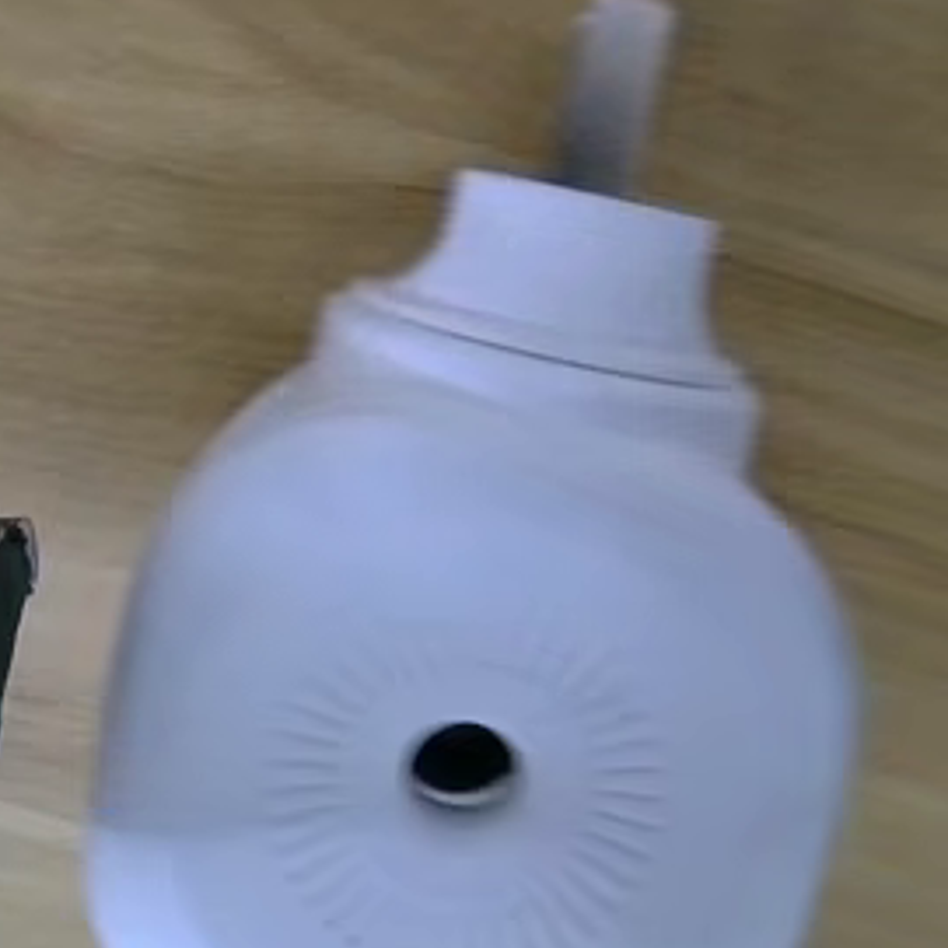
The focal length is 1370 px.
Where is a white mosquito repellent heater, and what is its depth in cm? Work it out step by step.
Pixel: (484, 750)
Opposite edges: (191, 478), (845, 632)
Apparent size = sqrt((845 - 191)**2 + (632 - 478)**2) = 672 px
Physical size ~ 4.8 cm
Depth = focal length * physical size / apparent size = 1370 * 4.8 / 672 = 9.8 cm
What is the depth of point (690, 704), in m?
0.092
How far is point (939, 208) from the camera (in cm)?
13.1
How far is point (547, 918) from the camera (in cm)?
9.4
